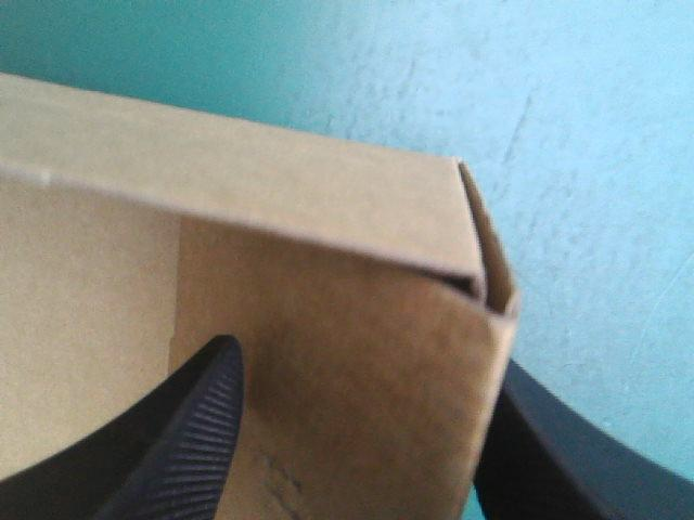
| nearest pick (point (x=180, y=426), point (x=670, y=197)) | Point (x=180, y=426) |
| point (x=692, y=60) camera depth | 206 millimetres |
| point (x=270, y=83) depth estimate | 219 millimetres |
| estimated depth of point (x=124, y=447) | 75 millimetres |
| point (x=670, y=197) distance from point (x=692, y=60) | 53 millimetres |
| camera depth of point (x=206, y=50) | 221 millimetres |
